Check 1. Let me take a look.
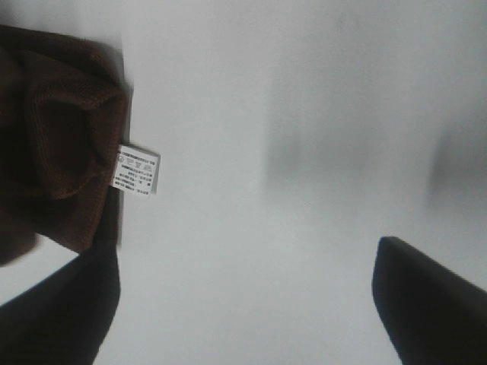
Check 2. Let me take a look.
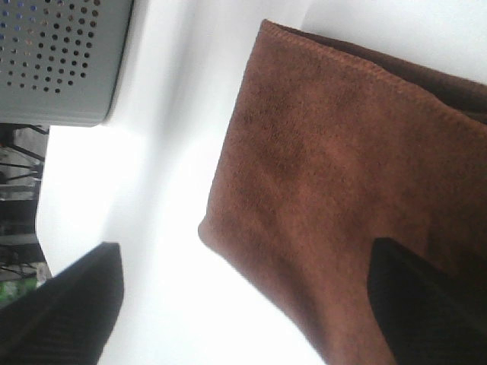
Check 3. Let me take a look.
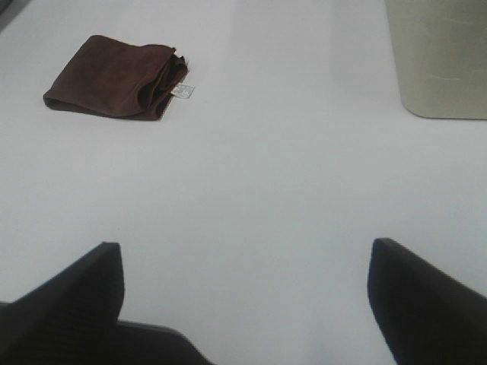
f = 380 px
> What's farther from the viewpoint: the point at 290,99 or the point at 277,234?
point at 290,99
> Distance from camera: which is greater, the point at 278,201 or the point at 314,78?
point at 314,78
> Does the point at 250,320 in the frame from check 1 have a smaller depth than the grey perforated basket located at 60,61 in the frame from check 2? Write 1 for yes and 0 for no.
1
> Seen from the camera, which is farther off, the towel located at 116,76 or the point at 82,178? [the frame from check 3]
towel located at 116,76
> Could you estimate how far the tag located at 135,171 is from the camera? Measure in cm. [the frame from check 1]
22.3
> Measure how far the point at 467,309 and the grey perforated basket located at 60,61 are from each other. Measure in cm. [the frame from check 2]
34.5
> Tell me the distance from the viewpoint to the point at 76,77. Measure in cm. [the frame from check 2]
34.3
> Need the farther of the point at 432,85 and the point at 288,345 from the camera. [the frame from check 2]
point at 288,345
